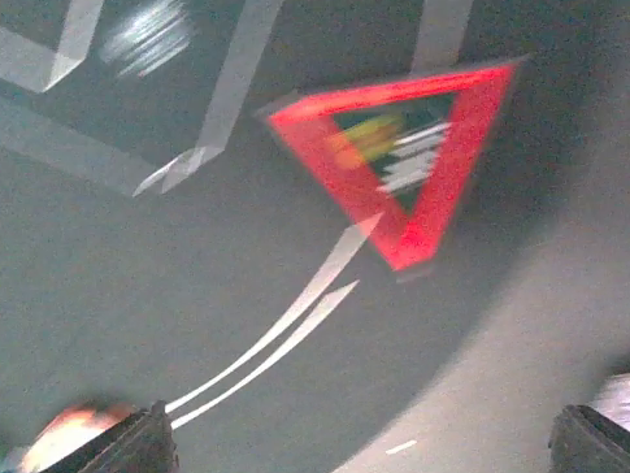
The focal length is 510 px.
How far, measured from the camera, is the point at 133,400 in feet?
0.599

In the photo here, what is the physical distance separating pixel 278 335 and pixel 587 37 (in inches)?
5.32

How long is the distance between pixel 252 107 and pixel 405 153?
5.0 centimetres

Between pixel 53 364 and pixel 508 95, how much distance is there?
0.178m

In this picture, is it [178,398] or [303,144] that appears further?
[178,398]

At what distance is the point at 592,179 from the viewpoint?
0.156m

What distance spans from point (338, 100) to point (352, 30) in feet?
0.077

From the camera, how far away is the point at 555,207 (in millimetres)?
158

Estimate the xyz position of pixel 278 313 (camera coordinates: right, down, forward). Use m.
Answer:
(-0.012, 0.026, 0.172)

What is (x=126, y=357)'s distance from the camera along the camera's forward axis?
0.590 ft

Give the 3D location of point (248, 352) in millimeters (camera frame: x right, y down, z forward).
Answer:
(-23, 40, 175)

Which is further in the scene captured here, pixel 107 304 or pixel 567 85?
pixel 107 304

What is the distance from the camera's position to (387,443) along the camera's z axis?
0.581 feet

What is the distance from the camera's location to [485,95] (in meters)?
0.148

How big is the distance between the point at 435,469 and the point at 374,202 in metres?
0.100

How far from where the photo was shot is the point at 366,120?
5.91 inches

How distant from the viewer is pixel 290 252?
0.168 meters

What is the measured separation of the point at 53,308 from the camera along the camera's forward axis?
179mm

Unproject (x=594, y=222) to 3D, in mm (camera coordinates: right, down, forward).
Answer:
(90, -4, 158)

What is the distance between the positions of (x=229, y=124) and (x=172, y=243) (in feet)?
0.143

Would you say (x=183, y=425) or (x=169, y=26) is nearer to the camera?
(x=169, y=26)
